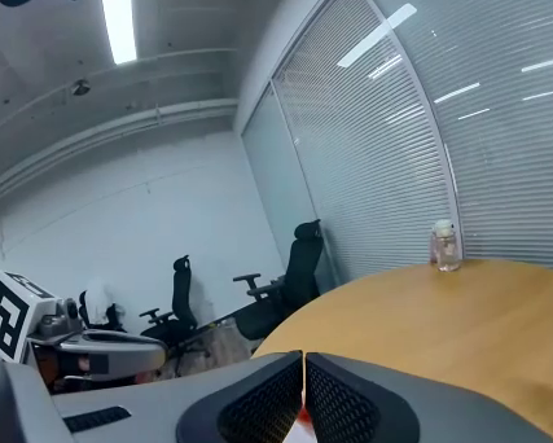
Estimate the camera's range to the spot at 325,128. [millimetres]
1266 millimeters
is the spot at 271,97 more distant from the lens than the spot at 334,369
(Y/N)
Y
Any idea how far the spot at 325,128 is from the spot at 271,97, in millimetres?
815 millimeters
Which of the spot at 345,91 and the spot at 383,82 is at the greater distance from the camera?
The spot at 345,91
